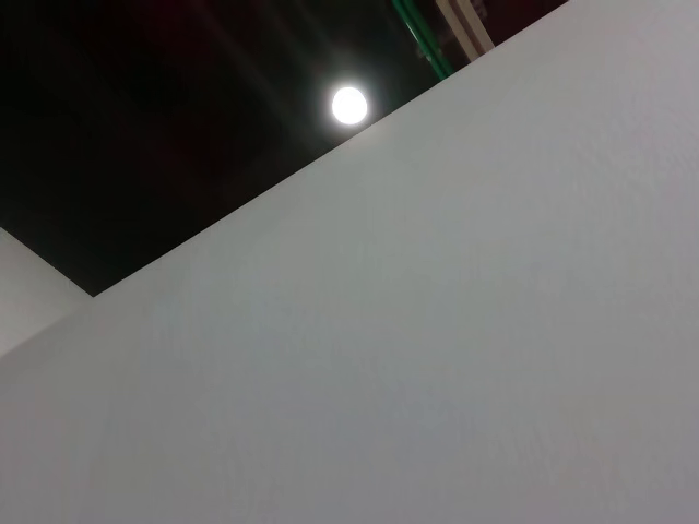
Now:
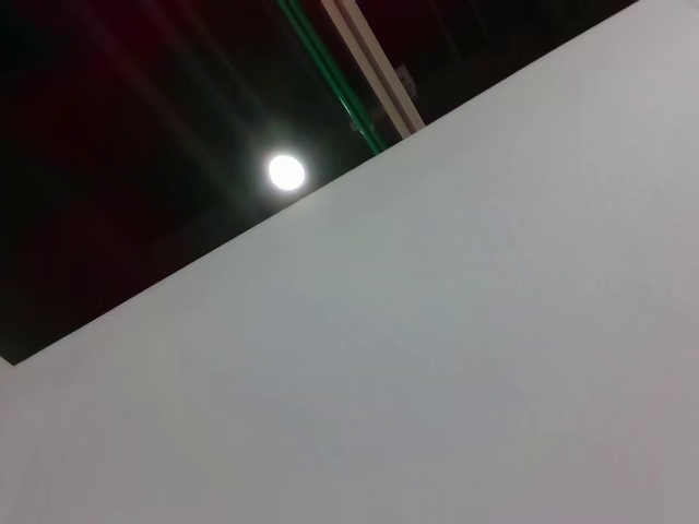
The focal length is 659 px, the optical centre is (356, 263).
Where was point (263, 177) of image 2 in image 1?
[326, 111]
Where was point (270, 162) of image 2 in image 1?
[333, 95]
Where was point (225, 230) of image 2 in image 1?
[290, 166]
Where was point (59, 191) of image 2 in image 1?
[130, 129]
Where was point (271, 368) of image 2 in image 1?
[346, 293]
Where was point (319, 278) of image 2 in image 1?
[392, 204]
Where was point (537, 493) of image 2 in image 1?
[632, 415]
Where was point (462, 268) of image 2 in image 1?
[546, 188]
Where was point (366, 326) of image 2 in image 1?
[443, 251]
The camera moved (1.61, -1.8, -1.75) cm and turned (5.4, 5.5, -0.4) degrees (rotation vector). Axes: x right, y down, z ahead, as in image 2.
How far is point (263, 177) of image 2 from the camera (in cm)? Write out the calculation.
Match in image 1: (326, 111)
Lens distortion: small
With the camera's turn undone = (326, 111) rotated by (-5.4, -5.5, 0.4) degrees = (264, 174)
Disparity in y = 174 - 177 = -3 px, too small to triangulate
Depth by eye: about 384.2 cm
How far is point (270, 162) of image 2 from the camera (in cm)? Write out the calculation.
Match in image 1: (333, 95)
Lens distortion: small
With the camera's turn undone = (333, 95) rotated by (-5.4, -5.5, 0.4) degrees = (271, 158)
Disparity in y = 158 - 162 = -4 px, too small to triangulate
Depth by eye: about 381.7 cm
